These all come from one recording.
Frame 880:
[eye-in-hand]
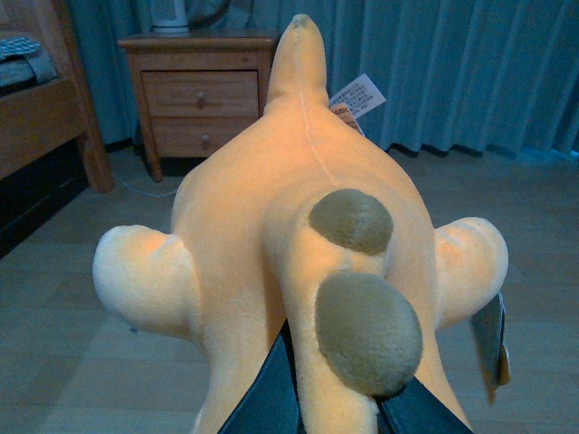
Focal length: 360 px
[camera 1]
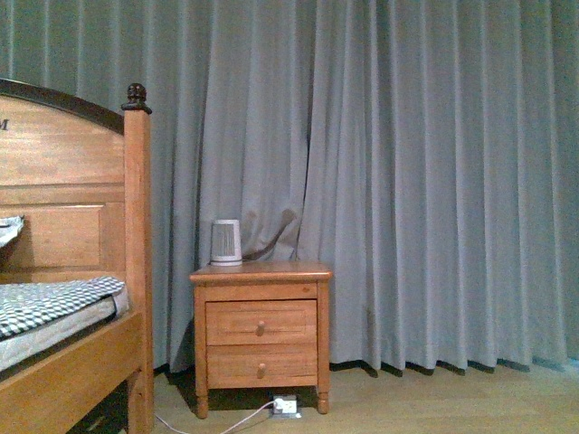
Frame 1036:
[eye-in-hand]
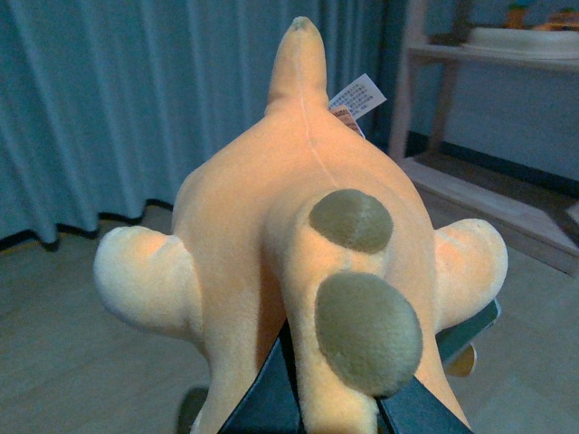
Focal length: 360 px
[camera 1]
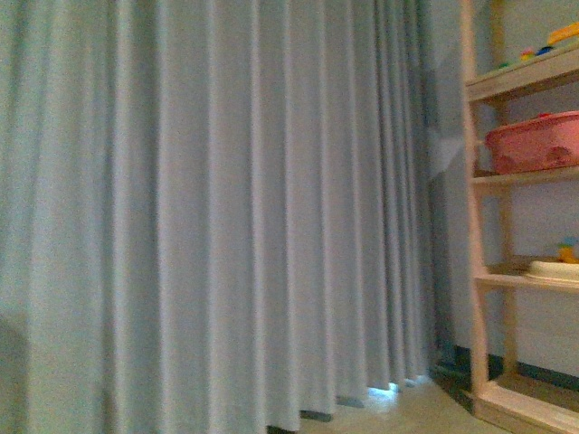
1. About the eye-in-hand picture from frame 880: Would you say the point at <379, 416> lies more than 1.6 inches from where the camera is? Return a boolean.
True
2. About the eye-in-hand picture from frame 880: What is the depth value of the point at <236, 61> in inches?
45.2 inches
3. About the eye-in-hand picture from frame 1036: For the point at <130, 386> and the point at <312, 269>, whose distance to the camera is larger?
The point at <130, 386>
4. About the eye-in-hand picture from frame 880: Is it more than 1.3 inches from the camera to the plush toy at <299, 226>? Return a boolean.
True
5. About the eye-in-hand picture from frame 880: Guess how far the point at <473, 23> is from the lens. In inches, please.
53.1 inches
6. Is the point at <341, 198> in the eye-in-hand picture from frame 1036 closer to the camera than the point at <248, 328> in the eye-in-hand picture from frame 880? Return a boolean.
True
